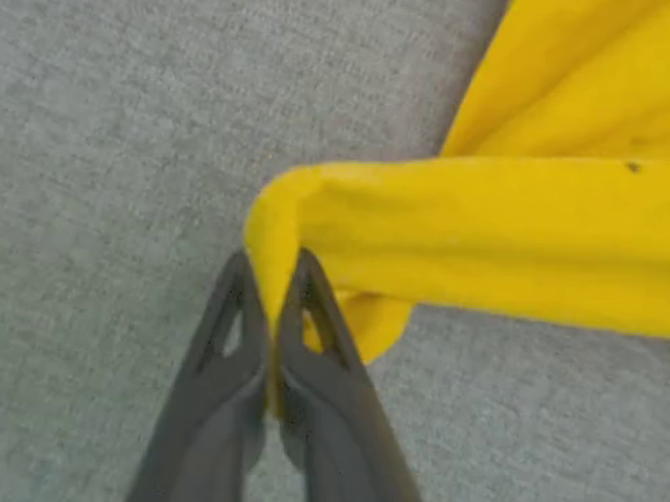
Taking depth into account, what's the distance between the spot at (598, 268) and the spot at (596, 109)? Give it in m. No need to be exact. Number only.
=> 0.03
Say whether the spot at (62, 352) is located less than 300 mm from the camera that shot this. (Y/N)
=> Y
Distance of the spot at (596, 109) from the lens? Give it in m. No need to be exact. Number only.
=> 0.14
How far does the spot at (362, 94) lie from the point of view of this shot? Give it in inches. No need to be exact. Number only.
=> 5
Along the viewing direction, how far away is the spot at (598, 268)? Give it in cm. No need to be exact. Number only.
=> 14
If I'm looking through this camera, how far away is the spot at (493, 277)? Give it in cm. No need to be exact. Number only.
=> 13
